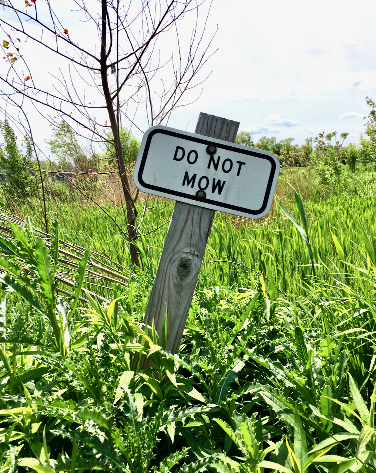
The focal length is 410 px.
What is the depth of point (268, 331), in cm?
96.4
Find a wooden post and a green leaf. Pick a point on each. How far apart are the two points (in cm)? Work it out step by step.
Wooden post: pixel (183, 255), depth ~ 86.8 cm
Green leaf: pixel (79, 282), depth ~ 83.5 cm
Difference in the image plane ~ 21.7 cm
Depth difference = 86.8 - 83.5 = 3.3 cm
Total distance = sqrt(difference in the image plane**2 + depth difference**2) = sqrt(21.7**2 + 3.3**2) = 21.9 cm
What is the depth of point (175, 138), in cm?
83.1
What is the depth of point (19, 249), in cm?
83.1
